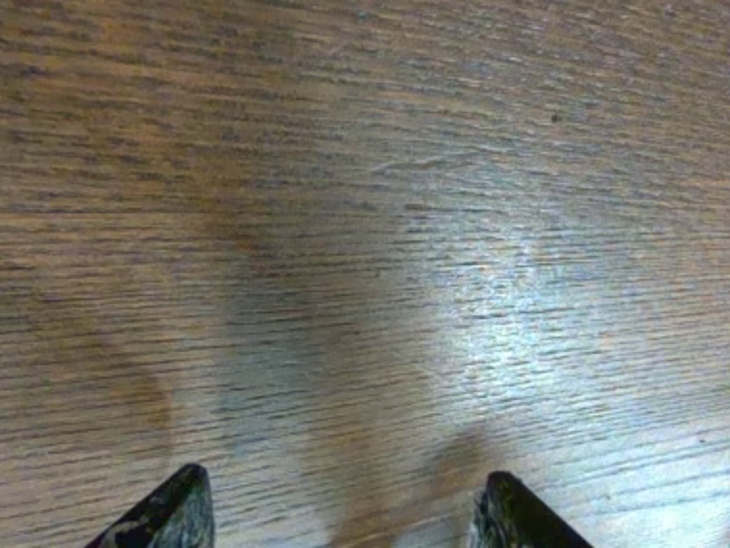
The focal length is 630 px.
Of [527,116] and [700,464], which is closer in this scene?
[527,116]

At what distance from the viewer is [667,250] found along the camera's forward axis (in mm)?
128

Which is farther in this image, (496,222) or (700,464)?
(700,464)

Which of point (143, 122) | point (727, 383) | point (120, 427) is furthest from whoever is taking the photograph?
point (727, 383)

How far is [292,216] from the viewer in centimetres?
9.0

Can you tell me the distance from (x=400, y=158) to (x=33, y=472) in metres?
0.072

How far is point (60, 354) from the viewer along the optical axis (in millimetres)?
85

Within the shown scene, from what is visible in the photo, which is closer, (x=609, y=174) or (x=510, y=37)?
(x=510, y=37)

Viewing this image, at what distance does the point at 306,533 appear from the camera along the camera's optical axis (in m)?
0.126

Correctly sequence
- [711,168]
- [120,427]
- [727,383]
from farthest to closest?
[727,383] → [711,168] → [120,427]

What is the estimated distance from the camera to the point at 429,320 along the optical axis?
0.110m

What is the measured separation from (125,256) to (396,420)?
0.061 m

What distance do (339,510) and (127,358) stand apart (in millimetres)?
59

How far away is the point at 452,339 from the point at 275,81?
0.058 meters

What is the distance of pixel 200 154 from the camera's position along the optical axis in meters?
0.080

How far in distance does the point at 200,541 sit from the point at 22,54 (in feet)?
0.213

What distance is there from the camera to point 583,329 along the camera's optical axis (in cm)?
12.9

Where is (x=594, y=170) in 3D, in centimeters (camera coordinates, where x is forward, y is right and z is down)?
(10.9, 4.0, -1.8)

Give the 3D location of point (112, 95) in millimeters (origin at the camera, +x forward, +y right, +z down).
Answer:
(72, -29, -21)

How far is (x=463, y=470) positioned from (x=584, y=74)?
85mm

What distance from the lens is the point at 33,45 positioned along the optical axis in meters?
0.067

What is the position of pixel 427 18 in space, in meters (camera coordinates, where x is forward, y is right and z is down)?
(0.083, 0.008, -0.034)

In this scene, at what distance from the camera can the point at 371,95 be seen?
0.085 meters
